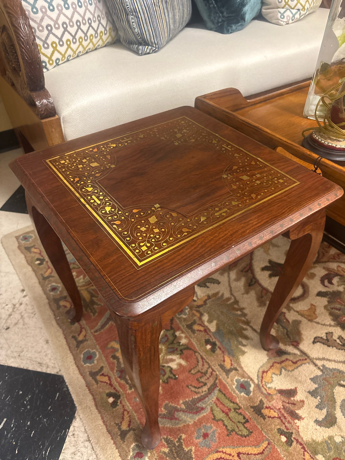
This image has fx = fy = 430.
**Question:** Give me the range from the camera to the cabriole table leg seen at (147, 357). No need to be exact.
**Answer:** Roughly 1.0 m from the viewpoint.

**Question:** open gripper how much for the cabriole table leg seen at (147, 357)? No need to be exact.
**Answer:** Just about 0.1 m.

